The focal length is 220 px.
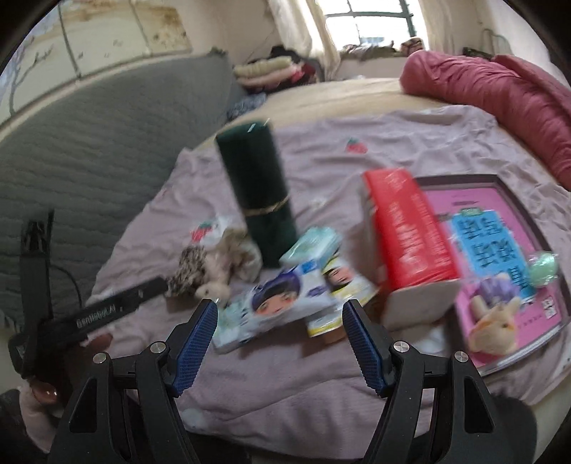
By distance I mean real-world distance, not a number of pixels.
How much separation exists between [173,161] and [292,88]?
125.0cm

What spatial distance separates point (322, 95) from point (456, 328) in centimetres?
129.1

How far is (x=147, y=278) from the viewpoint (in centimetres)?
37.2

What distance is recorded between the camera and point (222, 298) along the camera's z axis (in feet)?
0.868

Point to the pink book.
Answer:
(500,228)

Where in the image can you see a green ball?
[542, 268]

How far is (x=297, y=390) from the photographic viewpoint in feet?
0.620

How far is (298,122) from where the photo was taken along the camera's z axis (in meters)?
0.727

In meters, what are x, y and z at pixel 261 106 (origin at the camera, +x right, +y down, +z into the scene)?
(-0.127, -0.864, 1.195)

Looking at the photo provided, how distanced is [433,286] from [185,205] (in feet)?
1.790

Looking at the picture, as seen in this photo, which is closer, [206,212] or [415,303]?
[415,303]

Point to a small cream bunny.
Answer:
(494, 327)

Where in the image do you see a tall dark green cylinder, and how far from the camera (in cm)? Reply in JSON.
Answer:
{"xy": [257, 196], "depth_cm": 25.0}

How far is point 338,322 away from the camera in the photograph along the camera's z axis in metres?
0.189

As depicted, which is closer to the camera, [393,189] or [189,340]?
[189,340]

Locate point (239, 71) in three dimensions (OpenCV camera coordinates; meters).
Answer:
(-0.359, -1.480, 1.436)

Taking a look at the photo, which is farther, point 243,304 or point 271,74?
point 271,74

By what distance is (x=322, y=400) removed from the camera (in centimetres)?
17.7

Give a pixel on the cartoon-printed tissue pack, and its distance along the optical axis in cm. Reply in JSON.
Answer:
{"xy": [282, 300], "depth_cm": 20.9}

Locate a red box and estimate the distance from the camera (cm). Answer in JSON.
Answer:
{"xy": [407, 228], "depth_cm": 18.5}

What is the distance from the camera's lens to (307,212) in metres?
0.373

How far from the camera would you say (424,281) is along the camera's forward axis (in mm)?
146

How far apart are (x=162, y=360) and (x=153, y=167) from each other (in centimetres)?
84.1
